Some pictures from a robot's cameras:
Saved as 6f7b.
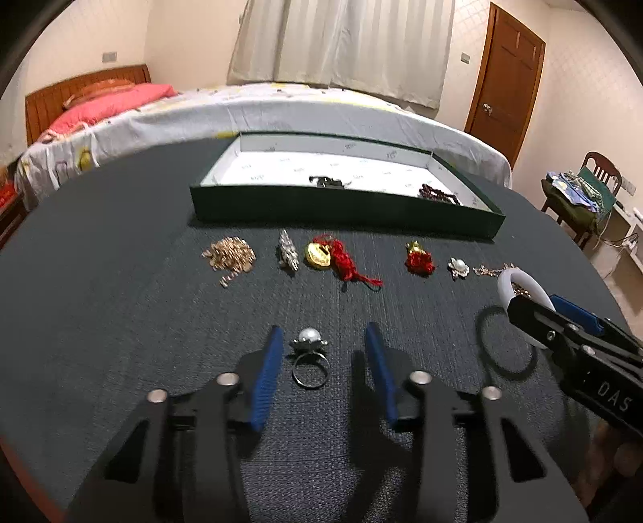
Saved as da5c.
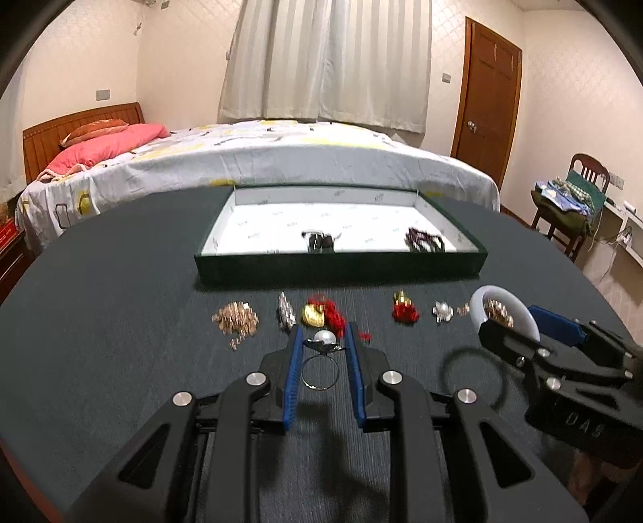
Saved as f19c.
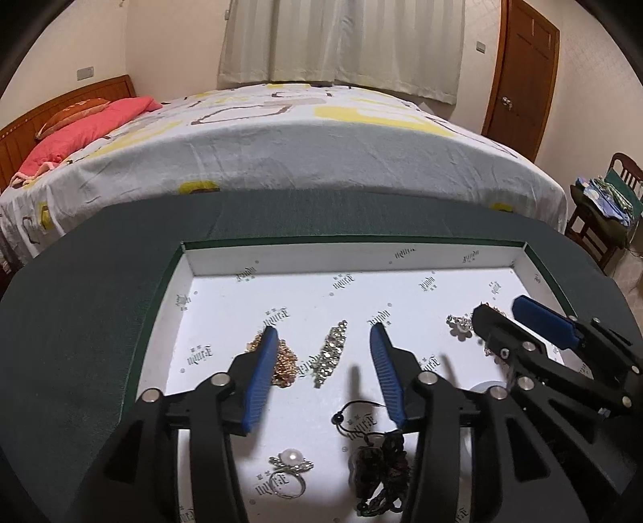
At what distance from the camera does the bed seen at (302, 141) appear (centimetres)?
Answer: Around 33.0 centimetres.
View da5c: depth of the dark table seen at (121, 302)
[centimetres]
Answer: 18.9 centimetres, roughly.
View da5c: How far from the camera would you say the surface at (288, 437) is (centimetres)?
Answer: I'd estimate 12.1 centimetres.
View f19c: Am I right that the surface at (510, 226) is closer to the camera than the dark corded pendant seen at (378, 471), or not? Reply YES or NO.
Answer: NO
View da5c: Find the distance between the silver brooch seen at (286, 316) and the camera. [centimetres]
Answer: 19.1 centimetres, roughly.
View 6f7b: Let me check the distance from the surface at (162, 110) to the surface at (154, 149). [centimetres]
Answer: 18.5 centimetres or so.
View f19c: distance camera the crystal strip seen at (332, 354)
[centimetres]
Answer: Roughly 14.6 centimetres.
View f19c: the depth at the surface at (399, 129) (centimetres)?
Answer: The depth is 32.5 centimetres.
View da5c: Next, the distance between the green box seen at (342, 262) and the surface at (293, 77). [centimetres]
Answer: That's roughly 185.1 centimetres.
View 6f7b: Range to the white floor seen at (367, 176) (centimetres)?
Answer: I'd estimate 30.9 centimetres.
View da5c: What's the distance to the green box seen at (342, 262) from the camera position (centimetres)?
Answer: Roughly 22.7 centimetres from the viewpoint.
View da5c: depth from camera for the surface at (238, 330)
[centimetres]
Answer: Depth: 18.4 centimetres.
